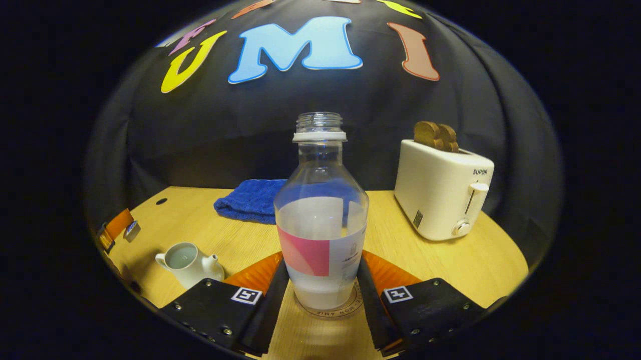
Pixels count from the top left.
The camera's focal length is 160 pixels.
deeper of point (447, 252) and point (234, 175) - Point (234, 175)
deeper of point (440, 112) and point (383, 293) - Point (440, 112)
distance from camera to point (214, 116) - 0.35 m
